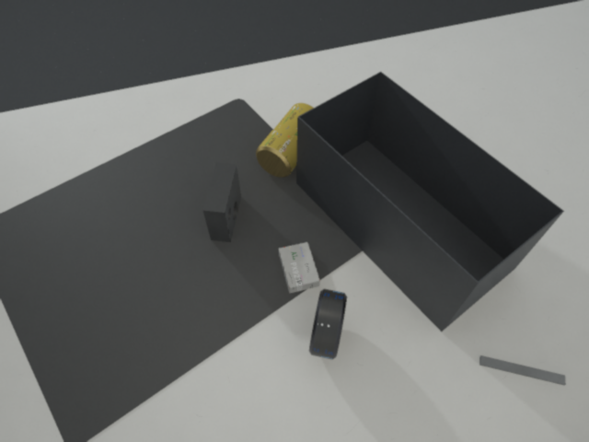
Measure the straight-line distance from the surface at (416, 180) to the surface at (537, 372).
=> approx. 0.331 meters
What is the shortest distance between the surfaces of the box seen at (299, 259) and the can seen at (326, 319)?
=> approx. 0.031 meters
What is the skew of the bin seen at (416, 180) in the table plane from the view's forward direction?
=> approx. 39°
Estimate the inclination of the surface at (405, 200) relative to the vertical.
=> approx. 90°
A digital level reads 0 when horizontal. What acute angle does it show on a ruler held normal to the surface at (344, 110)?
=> approx. 0°
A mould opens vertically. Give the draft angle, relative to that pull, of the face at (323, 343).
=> approx. 34°
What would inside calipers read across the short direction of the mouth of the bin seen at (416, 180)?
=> approx. 0.156 meters
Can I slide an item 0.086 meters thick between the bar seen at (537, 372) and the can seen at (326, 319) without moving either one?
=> yes
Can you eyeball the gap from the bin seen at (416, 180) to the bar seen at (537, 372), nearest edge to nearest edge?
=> approx. 0.053 meters
